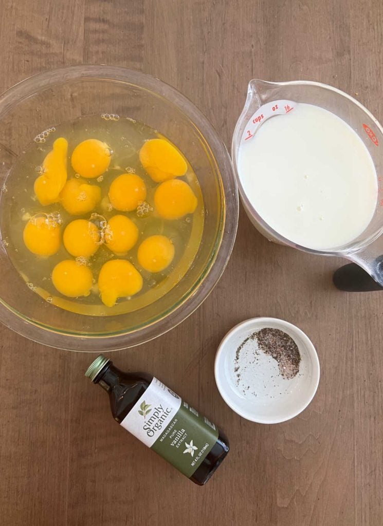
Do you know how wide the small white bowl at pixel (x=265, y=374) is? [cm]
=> 9 cm
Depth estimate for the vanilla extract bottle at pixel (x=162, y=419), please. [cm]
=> 54 cm
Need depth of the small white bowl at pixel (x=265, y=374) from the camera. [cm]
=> 58 cm
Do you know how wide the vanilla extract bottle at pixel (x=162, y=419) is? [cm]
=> 5 cm
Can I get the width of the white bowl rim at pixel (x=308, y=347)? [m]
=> 0.09 m
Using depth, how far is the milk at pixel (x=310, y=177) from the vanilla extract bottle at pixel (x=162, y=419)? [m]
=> 0.23 m
